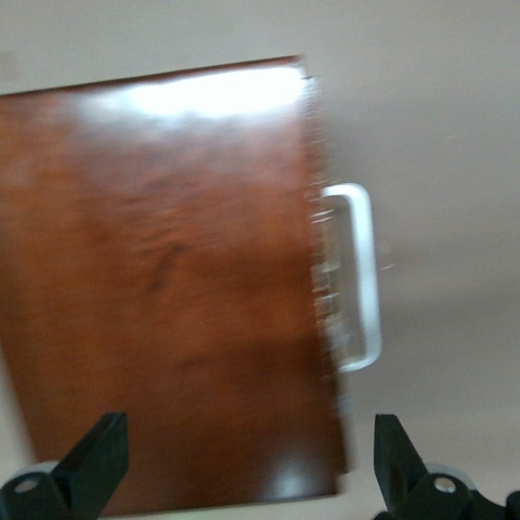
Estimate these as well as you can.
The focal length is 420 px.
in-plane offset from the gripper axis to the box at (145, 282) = 8.7 centimetres left, 3.7 centimetres up.
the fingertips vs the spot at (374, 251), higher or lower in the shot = Lower.
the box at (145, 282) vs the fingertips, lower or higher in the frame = Higher.
